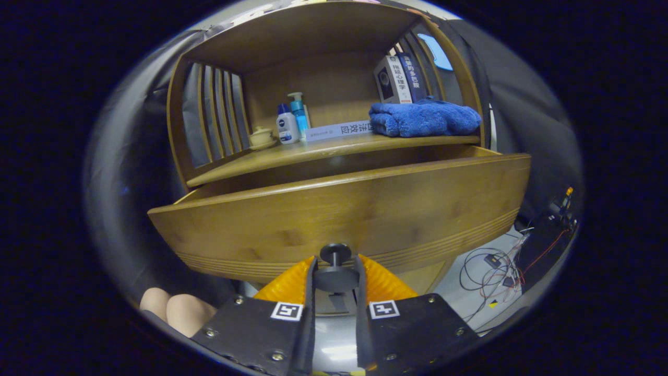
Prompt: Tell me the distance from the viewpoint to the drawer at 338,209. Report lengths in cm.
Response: Roughly 13.4 centimeters from the viewpoint.

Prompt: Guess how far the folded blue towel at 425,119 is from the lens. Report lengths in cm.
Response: It's roughly 19.3 centimeters from the lens.

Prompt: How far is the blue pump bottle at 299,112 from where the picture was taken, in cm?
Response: Around 43.3 centimeters.

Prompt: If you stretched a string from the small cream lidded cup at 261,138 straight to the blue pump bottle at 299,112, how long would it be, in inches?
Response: My estimate is 5.5 inches.

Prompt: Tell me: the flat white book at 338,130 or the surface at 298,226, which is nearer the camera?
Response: The surface at 298,226 is nearer.

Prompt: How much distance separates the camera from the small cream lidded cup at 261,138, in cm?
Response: 44.2 centimeters, roughly.

